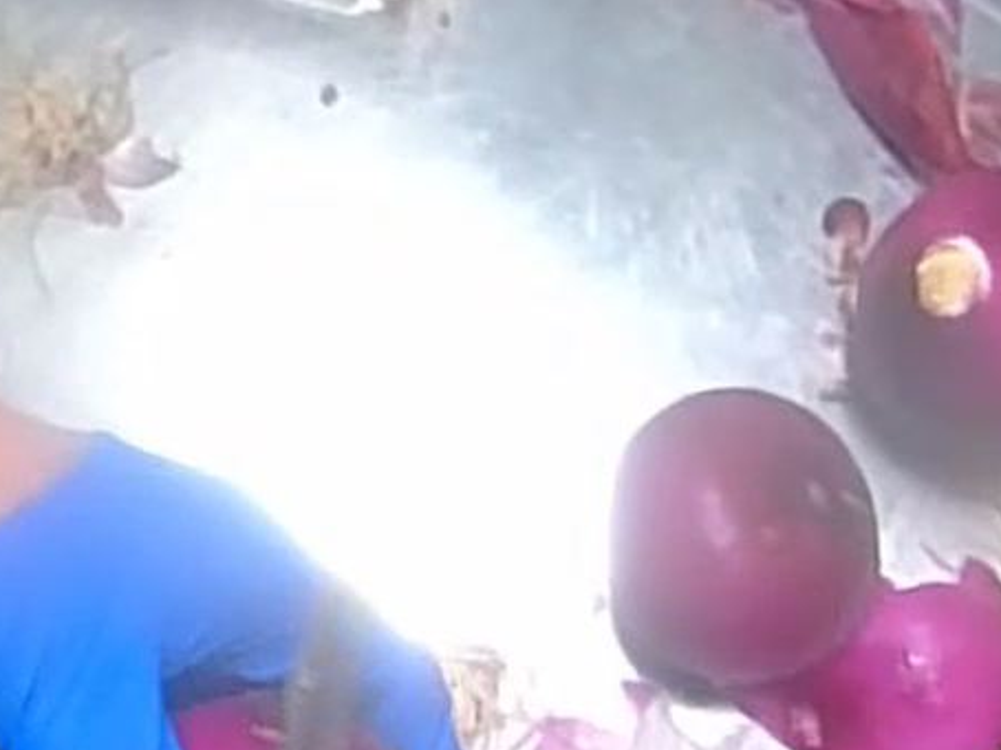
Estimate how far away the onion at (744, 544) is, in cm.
48.2
